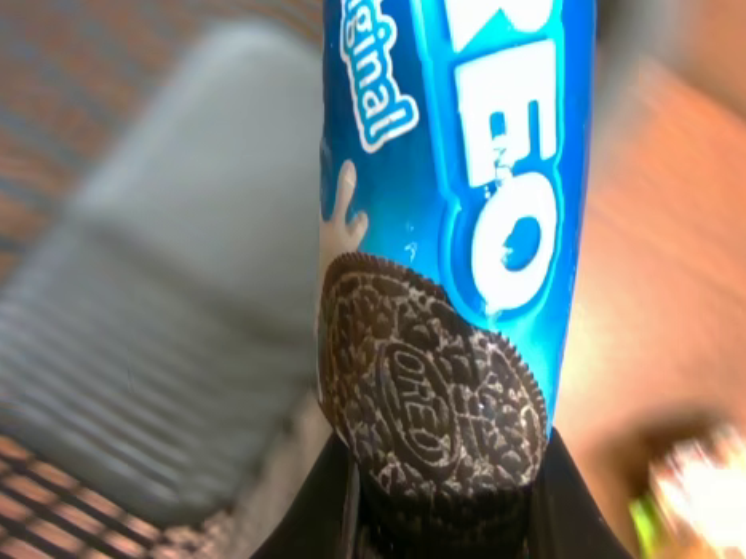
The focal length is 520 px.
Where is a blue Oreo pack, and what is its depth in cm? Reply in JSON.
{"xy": [460, 58], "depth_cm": 6.8}
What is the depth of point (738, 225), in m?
0.504
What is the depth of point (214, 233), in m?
0.402
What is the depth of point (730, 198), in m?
0.506
